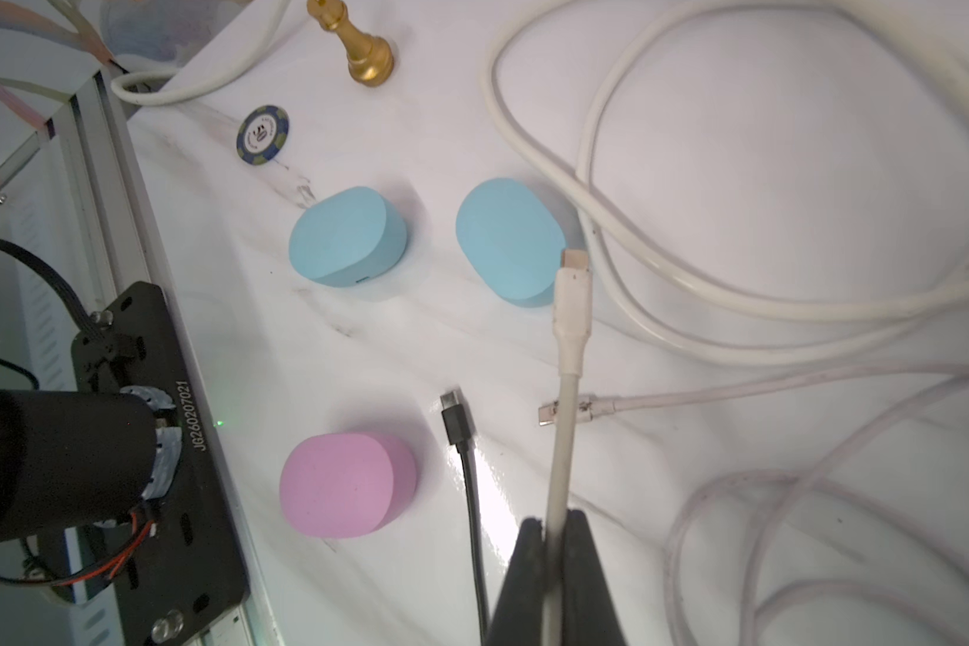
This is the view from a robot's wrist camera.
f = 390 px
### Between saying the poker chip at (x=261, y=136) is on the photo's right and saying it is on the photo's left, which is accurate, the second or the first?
The second

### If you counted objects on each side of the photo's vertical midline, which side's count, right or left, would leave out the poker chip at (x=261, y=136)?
Right

